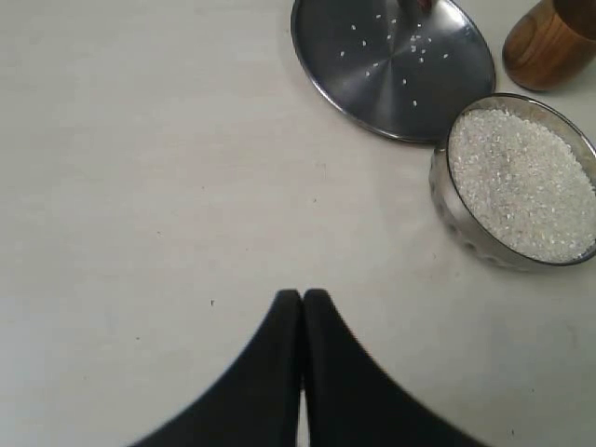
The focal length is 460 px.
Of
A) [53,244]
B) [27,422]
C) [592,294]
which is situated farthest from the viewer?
[592,294]

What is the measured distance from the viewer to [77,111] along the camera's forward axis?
336mm

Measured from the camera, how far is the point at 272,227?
0.34 metres

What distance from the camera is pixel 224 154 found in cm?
35.2

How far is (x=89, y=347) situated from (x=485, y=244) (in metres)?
0.26

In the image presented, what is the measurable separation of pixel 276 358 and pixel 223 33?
0.37 metres

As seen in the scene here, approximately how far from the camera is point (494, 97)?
0.36 metres

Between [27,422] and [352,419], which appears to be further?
[27,422]

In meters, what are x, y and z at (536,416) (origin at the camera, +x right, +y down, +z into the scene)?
(0.171, 0.152, 0.330)

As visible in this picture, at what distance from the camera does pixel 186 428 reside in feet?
0.20

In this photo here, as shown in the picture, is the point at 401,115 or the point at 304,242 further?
the point at 401,115

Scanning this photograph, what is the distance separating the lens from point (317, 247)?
1.115 feet

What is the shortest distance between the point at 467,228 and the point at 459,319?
0.245 ft

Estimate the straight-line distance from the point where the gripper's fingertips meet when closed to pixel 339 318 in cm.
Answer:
2.2

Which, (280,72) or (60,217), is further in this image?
(280,72)

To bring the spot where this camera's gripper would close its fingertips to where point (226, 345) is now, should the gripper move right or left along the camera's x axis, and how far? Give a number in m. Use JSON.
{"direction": "left", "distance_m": 0.046}

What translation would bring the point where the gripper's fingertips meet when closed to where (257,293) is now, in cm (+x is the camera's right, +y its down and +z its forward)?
(-2.8, 3.1, 19.5)

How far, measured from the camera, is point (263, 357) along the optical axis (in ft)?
0.27

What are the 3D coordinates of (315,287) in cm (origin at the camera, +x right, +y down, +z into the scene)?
(1.4, 6.0, 32.7)

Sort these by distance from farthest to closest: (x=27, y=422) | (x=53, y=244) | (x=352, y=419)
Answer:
(x=53, y=244) > (x=27, y=422) > (x=352, y=419)

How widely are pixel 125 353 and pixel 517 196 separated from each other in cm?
28.9

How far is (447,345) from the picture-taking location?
1.095ft

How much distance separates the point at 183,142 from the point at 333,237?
0.14m

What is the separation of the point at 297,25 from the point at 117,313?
27.7 centimetres

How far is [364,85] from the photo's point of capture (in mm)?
412

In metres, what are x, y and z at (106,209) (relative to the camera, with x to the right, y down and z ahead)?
(-0.129, 0.004, 0.313)

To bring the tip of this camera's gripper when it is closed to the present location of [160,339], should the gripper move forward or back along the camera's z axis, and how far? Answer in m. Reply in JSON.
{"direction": "forward", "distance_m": 0.168}
